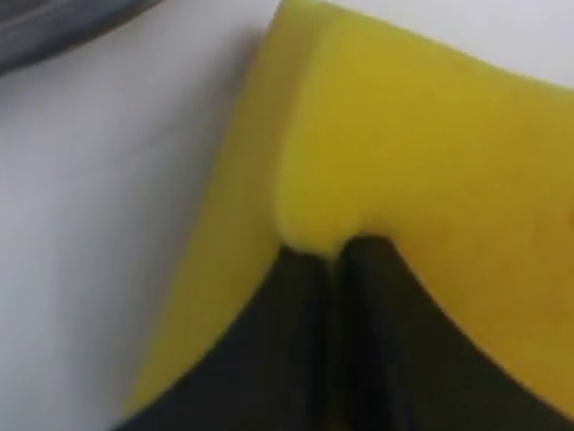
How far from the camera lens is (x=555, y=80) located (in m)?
0.185

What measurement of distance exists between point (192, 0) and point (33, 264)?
66 millimetres

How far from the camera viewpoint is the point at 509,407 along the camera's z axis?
7.6 centimetres

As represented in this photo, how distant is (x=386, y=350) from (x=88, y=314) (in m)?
0.107

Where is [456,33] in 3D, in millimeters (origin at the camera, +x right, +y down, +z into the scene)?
(39, -42, 181)

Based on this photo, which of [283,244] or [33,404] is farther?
[33,404]

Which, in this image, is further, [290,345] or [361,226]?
[361,226]

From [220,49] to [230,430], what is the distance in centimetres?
11.7

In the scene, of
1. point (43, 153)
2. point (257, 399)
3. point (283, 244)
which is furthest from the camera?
point (43, 153)

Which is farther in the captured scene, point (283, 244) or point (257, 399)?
point (283, 244)

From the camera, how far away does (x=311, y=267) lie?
119 millimetres

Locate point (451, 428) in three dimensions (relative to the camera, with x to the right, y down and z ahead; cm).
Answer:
(1.4, 1.8, 7.2)

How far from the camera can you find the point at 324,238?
0.123 m

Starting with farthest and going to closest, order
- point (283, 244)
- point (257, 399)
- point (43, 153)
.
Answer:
1. point (43, 153)
2. point (283, 244)
3. point (257, 399)

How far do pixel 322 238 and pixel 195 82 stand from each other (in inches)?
2.64

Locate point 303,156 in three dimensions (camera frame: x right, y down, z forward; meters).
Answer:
(0.003, -0.009, 0.124)

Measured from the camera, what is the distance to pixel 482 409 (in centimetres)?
7.6

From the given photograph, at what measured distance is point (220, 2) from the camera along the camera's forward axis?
17.4cm

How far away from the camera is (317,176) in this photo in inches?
4.88

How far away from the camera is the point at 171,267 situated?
18.2 cm

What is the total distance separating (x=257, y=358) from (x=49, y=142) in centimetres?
10.2

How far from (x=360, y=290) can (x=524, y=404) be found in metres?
0.035

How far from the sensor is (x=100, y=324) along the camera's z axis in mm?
182
